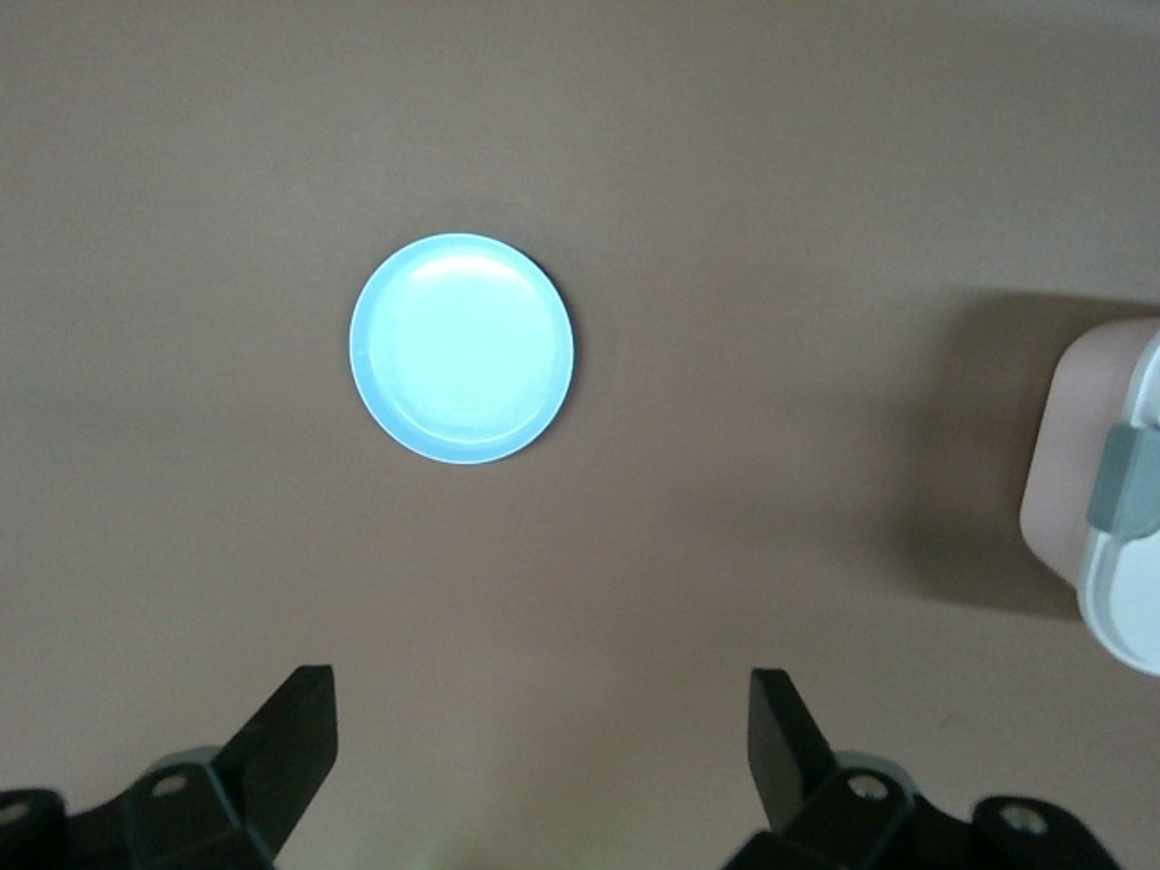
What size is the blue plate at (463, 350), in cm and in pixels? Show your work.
True size ≈ 18.6 cm
Edge pixels: (462, 234), (462, 463)
Size in pixels = 463 - 234 = 229 px
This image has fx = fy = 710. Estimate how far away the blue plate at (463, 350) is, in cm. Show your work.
Depth = focal length · true size / size in pixels = 710 · 18.6 / 229 = 57.7 cm
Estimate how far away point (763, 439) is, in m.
0.577
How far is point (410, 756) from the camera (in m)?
0.666
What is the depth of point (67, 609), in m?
0.671
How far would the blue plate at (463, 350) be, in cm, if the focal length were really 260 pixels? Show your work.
Depth = focal length · true size / size in pixels = 260 · 18.6 / 229 = 21.1 cm
